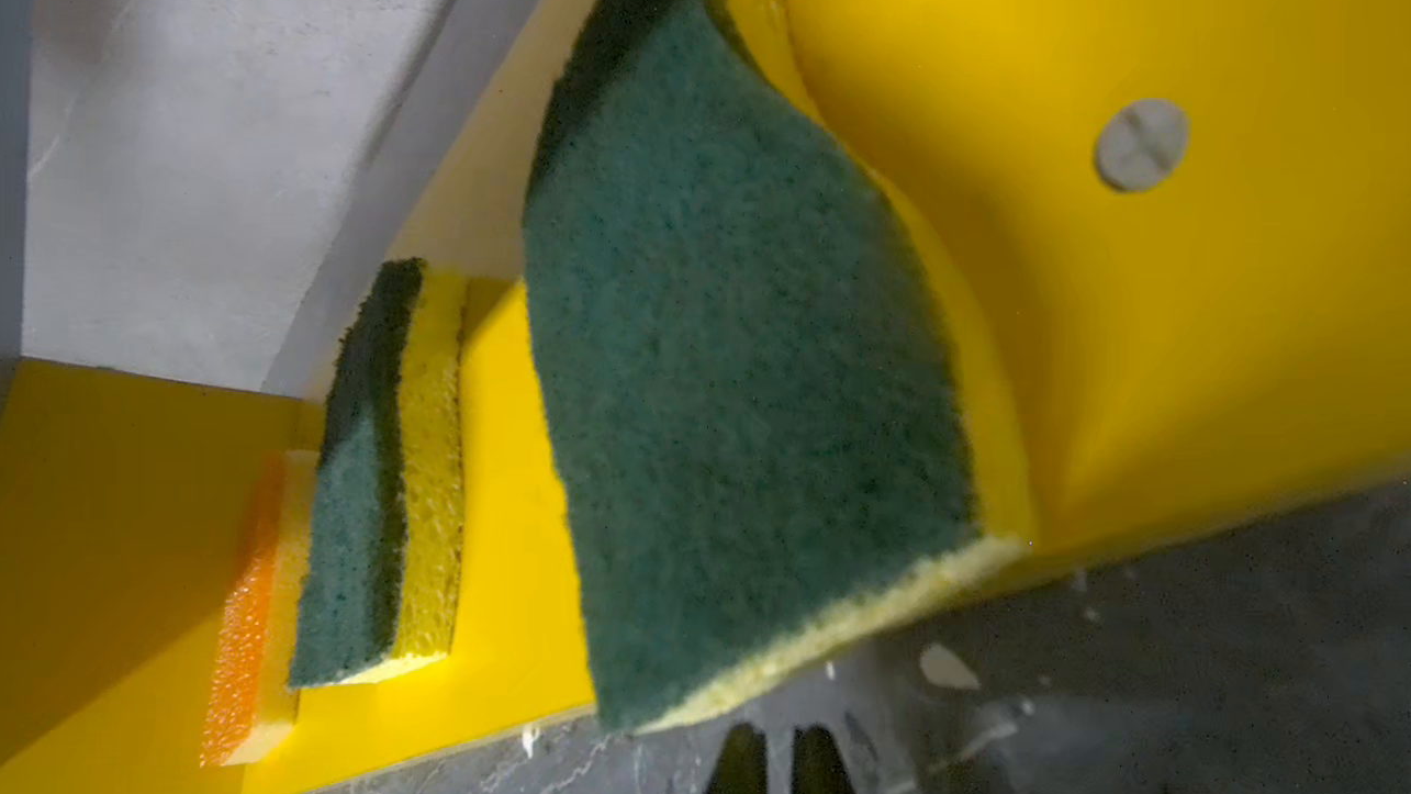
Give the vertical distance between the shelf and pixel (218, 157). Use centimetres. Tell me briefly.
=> Relative to the shelf, the height of pixel (218, 157) is 4.9 cm.
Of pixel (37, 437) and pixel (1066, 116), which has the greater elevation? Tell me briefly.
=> The one that's higher is pixel (37, 437).
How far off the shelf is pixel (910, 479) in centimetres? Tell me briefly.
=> Pixel (910, 479) is 2.1 cm above the shelf.
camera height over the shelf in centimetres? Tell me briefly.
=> The lens's height over the shelf is 7.7 cm.
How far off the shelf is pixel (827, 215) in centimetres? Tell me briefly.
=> Pixel (827, 215) is 2.0 cm above the shelf.
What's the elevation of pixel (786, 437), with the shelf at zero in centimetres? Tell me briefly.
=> Measured up from the shelf, pixel (786, 437) is at 2.2 cm.
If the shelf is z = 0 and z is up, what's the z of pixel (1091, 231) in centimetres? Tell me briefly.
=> Relative to the shelf, the height of pixel (1091, 231) is 0.0 cm.
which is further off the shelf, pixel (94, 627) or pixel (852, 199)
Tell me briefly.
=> Of pixel (94, 627) and pixel (852, 199), pixel (94, 627) is higher.
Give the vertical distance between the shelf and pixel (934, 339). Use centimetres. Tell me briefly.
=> Pixel (934, 339) is 1.8 cm above the shelf.
